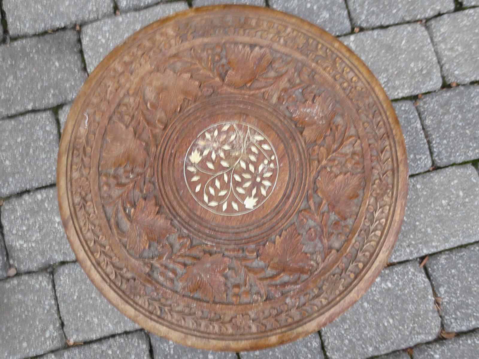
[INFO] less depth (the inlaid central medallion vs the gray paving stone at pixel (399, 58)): the inlaid central medallion
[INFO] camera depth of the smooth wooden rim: 0.480 meters
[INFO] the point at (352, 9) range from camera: 0.571 meters
